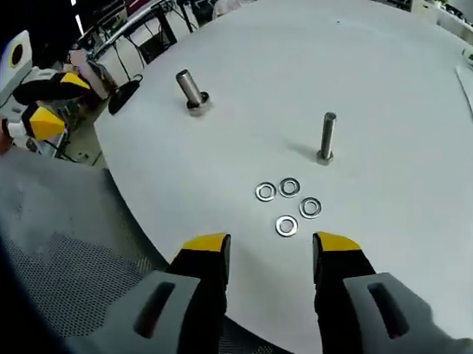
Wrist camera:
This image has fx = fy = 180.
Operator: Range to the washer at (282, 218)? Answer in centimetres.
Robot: 15.3 cm
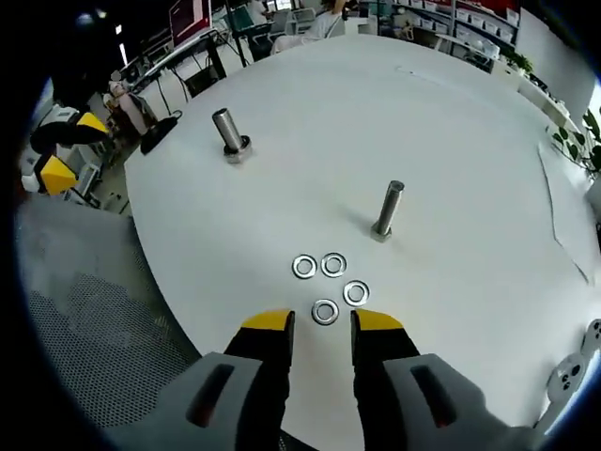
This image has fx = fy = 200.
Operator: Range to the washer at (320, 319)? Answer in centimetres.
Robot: 13.0 cm
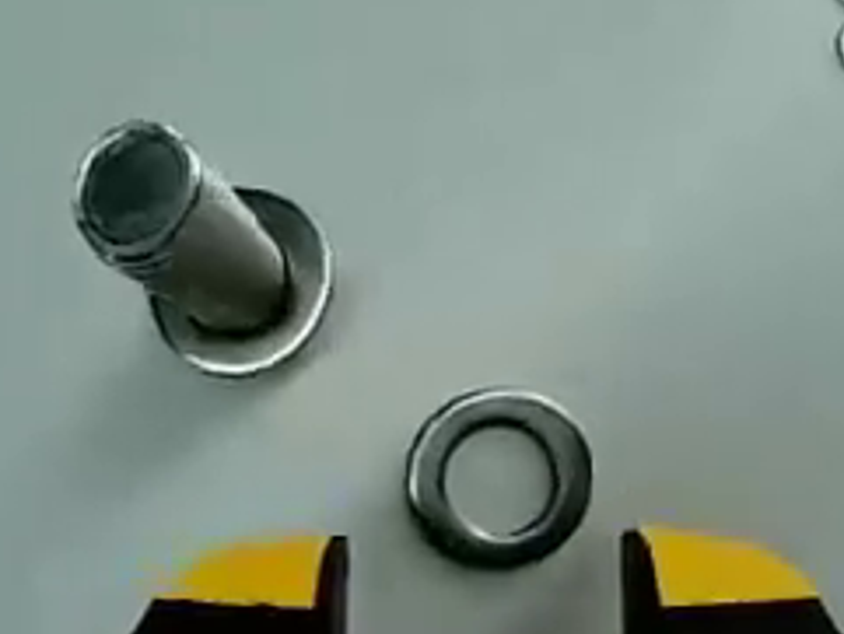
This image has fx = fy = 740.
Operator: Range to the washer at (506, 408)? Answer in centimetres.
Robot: 14.4 cm
